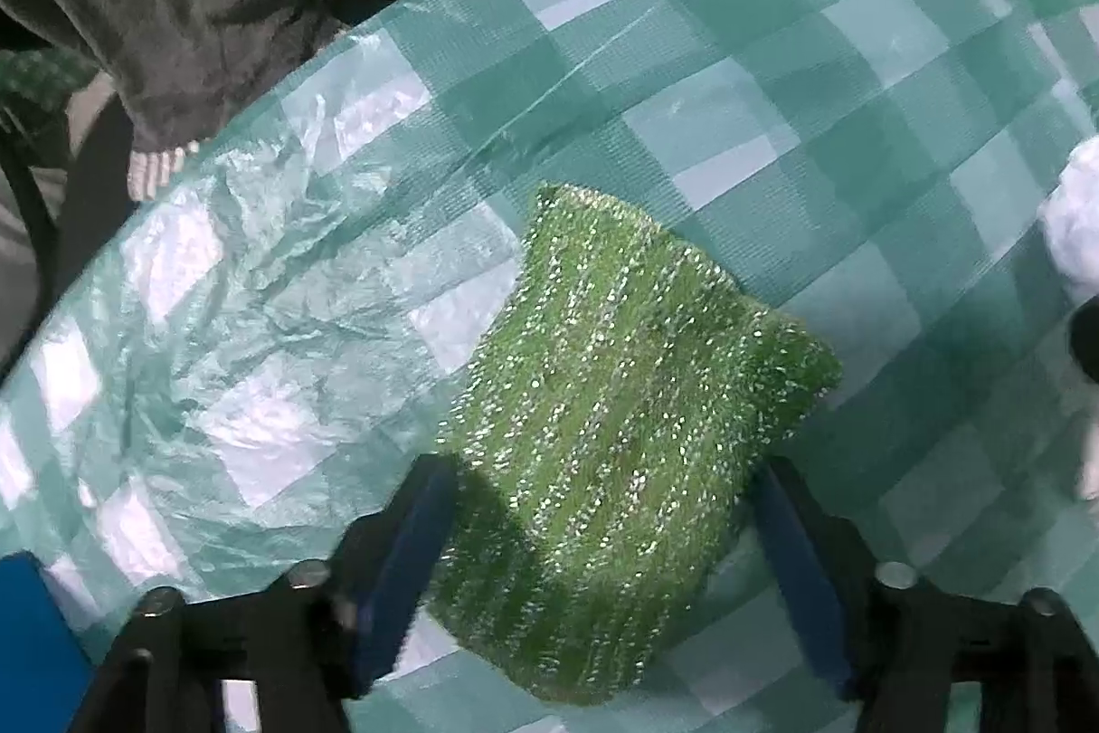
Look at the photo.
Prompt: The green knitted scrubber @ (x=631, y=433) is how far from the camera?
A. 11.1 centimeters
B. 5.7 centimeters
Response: A

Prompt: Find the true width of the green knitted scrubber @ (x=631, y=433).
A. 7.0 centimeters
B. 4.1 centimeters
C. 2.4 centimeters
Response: A

